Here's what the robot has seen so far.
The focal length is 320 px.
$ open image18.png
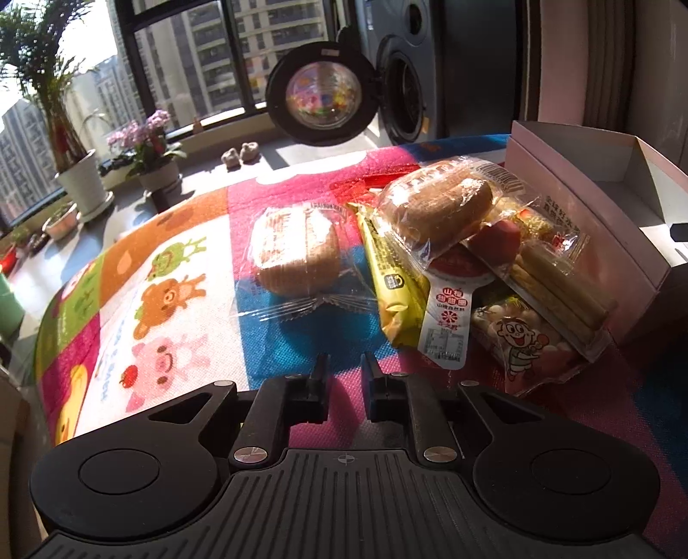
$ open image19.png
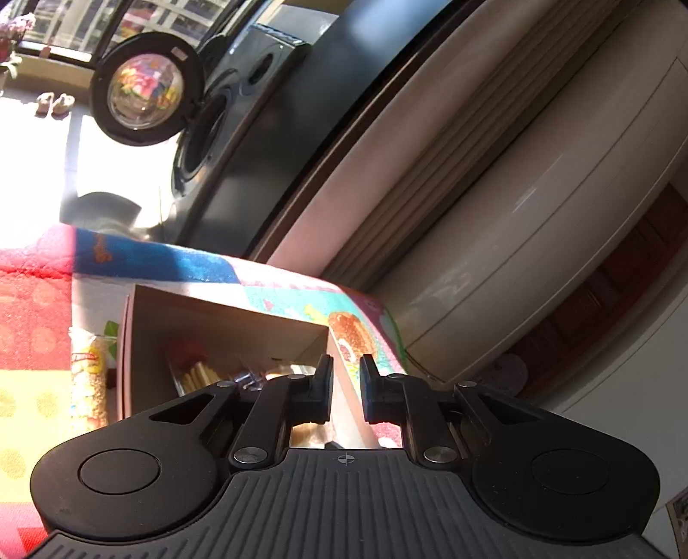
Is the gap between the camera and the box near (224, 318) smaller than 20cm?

No.

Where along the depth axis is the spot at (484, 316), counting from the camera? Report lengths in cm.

61.0cm.

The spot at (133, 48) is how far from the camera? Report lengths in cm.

75.5cm.

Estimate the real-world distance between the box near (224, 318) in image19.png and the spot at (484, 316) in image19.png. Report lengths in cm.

52.5cm.

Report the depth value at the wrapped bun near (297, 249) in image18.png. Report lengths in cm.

19.4cm.

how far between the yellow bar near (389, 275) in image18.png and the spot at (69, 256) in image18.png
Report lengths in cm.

213.4cm.

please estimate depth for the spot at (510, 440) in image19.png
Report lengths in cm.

6.1cm.

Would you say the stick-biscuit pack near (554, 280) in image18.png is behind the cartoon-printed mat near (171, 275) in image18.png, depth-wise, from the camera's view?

No.

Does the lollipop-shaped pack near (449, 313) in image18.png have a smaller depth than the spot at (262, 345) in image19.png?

Yes.

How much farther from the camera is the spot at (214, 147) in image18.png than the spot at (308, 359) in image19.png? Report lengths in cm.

160.0cm.

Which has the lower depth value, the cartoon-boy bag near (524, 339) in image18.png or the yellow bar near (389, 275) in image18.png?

The cartoon-boy bag.

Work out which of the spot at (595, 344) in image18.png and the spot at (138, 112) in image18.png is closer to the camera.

The spot at (595, 344) in image18.png.

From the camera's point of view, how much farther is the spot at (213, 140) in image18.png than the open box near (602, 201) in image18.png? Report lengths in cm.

175.7cm.

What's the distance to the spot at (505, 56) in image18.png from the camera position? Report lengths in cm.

49.3cm.

